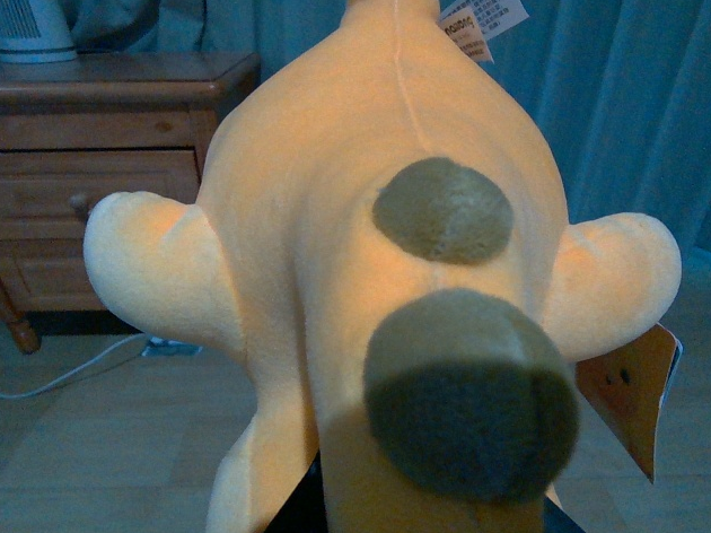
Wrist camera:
Which object has the greater depth, the point at x=521, y=118 or the orange-yellow plush toy @ x=378, y=219?
the point at x=521, y=118
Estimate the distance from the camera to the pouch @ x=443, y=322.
not in view
